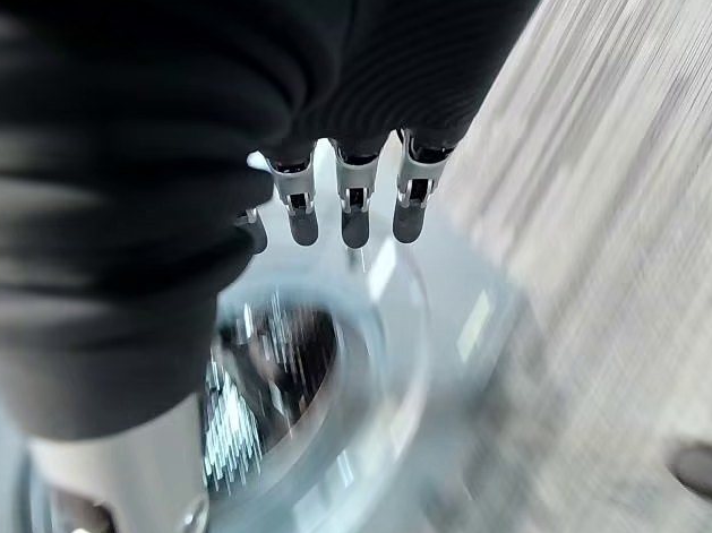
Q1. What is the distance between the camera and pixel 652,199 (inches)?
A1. ~23.6 inches

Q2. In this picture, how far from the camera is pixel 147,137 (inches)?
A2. ~1.9 inches

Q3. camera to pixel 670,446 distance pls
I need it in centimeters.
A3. ~50.6 centimeters

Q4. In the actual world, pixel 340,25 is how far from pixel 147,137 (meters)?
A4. ~0.036 meters

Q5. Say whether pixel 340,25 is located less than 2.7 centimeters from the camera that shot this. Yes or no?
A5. no

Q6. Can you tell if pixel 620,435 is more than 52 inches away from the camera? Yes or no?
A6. no

